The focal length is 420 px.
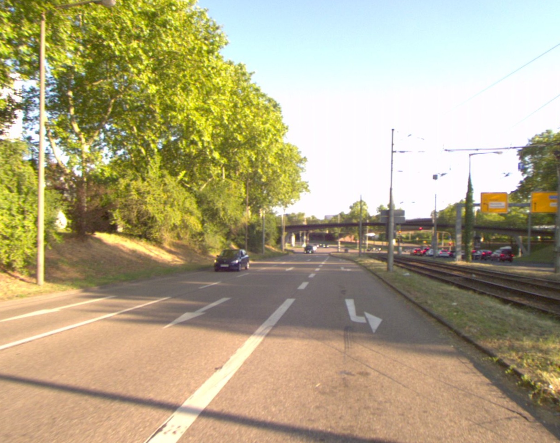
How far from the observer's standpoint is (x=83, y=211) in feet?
76.3

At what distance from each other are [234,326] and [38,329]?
4124mm

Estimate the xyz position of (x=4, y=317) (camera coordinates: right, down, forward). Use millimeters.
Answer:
(-6752, 2387, 10329)

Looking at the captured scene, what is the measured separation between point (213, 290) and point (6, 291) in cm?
685

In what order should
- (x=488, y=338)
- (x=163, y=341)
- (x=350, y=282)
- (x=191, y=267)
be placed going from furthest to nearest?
1. (x=191, y=267)
2. (x=350, y=282)
3. (x=163, y=341)
4. (x=488, y=338)

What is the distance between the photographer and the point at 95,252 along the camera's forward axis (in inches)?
937

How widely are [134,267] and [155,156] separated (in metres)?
12.5

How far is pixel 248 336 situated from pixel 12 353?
3.91m

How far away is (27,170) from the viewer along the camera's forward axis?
16.5 metres

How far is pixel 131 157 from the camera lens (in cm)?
3470

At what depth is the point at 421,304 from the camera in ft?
36.6

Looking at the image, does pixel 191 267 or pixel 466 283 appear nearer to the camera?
pixel 466 283

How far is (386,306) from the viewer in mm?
11601

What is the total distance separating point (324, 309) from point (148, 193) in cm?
2456

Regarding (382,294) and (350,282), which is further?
(350,282)

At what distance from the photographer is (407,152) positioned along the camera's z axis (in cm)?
2355

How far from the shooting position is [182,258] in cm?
3261

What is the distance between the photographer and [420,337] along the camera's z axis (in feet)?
25.1

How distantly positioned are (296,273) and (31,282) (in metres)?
14.3

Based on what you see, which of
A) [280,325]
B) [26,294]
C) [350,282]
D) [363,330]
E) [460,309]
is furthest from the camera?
[350,282]

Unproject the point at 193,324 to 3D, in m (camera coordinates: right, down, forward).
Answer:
(-1.92, 2.30, 9.22)

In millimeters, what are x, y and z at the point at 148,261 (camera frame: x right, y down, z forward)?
(-8478, 2682, 27227)

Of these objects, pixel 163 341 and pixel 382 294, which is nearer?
pixel 163 341
